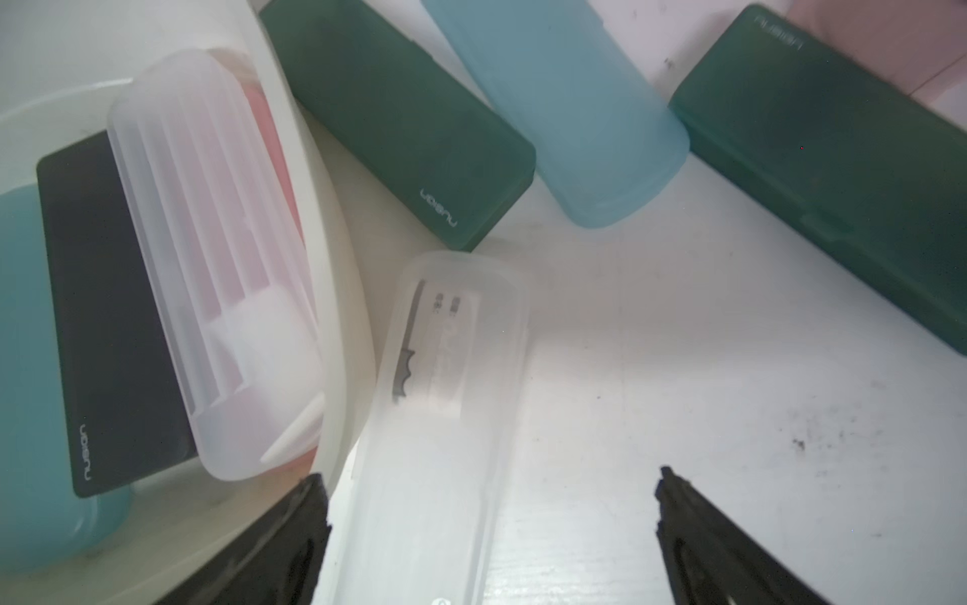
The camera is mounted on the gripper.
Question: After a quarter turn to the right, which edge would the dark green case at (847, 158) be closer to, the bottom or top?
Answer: bottom

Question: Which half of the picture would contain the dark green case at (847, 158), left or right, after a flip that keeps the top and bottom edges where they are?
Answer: left

